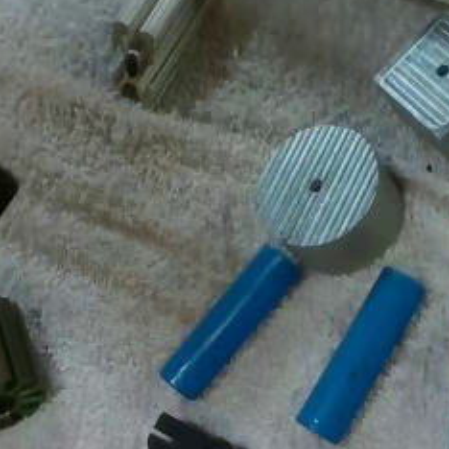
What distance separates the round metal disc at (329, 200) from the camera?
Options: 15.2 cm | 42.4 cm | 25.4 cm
42.4 cm
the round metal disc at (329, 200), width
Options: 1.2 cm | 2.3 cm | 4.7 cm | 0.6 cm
4.7 cm
